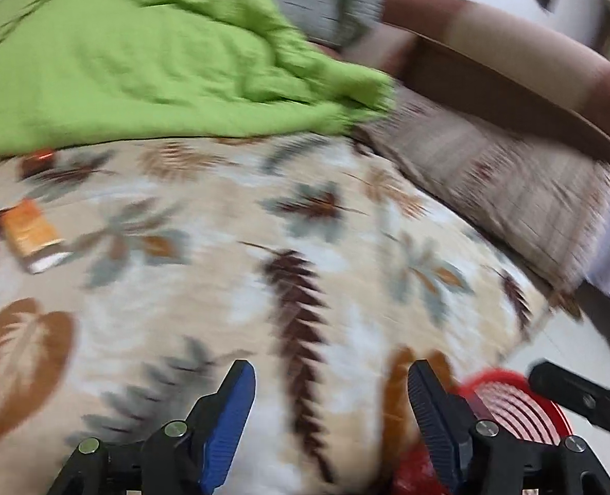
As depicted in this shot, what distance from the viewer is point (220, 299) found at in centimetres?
27.1

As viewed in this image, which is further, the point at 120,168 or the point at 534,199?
the point at 534,199

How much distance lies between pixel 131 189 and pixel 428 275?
15.78 inches

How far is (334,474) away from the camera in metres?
0.186

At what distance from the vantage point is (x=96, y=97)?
437mm

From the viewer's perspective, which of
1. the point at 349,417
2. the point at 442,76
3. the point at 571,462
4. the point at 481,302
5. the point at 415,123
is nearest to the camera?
the point at 571,462

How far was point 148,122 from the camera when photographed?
47.4 cm

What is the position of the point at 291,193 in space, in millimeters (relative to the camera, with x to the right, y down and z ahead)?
(-20, -80, 461)

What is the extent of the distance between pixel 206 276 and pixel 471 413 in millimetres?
256

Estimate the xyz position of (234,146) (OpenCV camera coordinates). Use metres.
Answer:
(-0.127, -0.183, 0.539)

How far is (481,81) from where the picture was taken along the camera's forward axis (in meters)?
0.676

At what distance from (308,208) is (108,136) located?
0.368 m

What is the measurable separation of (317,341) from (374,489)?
0.446 ft

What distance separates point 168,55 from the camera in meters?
0.519

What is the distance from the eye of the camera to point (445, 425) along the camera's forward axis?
0.228 ft

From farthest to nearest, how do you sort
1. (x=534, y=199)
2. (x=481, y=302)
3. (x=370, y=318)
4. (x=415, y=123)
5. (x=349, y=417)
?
1. (x=415, y=123)
2. (x=534, y=199)
3. (x=481, y=302)
4. (x=370, y=318)
5. (x=349, y=417)

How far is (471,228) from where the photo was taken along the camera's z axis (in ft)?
1.736

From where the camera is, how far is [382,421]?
225 millimetres

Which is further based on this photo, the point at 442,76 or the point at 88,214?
the point at 442,76

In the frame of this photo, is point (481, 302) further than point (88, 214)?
Yes

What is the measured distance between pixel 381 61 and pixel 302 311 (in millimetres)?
869

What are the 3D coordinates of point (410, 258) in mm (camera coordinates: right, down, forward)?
(139, 13, 403)

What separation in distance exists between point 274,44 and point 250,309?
2.115ft
